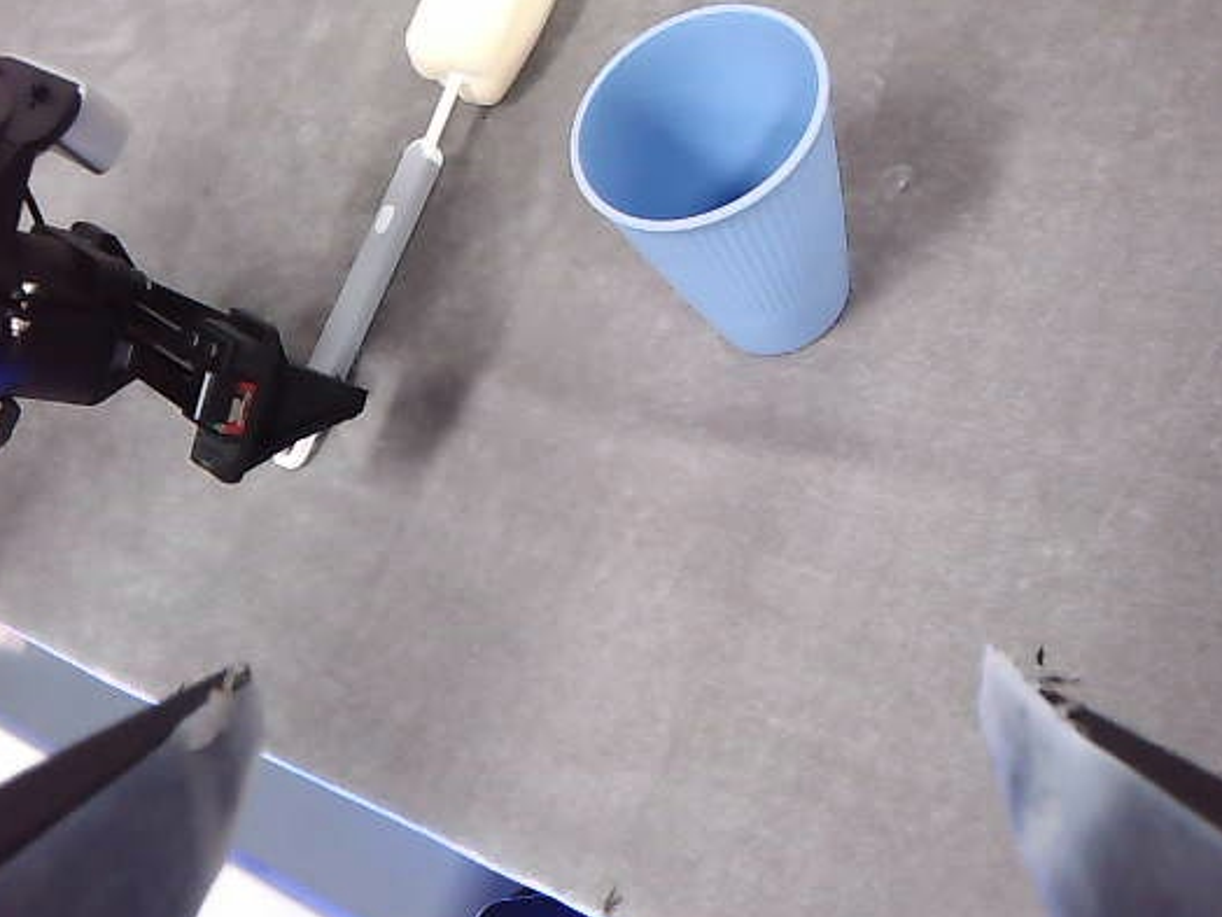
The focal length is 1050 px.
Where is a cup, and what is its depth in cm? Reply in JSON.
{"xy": [703, 138], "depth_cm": 38.5}
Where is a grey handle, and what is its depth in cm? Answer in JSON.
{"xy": [376, 260], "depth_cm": 48.9}
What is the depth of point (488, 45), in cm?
47.7
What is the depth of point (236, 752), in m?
0.12
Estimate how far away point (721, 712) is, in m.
0.37
